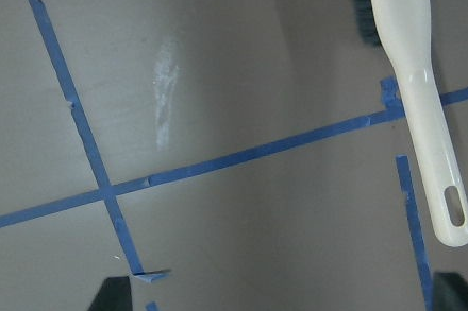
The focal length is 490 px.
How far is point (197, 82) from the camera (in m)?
0.384
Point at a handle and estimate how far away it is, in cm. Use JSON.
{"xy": [446, 194], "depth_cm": 33.3}
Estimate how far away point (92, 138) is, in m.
0.393
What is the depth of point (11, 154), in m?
0.394
